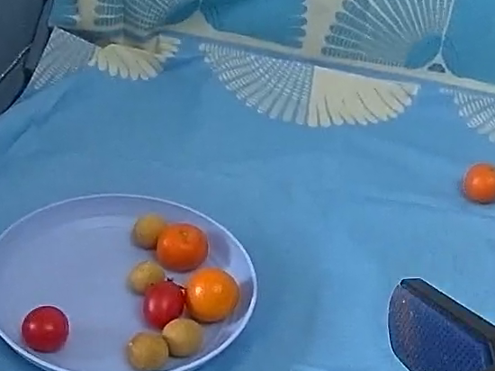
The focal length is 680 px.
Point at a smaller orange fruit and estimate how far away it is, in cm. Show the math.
Location: (211, 288)
Edges: (210, 266), (215, 321)
Size in the image = sqrt((215 - 210)**2 + (321 - 266)**2) = 55 px
Actual size ~ 3.8 cm
Distance = focal length * actual size / size in the image = 680 * 3.8 / 55 = 47.0 cm
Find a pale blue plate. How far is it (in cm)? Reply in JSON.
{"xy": [70, 256], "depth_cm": 50.4}
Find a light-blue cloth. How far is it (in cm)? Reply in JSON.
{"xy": [340, 211], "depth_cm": 56.8}
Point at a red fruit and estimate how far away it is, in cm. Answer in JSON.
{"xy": [166, 300], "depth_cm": 44.0}
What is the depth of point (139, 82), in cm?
75.5
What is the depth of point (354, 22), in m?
0.77
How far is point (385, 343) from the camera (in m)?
0.43
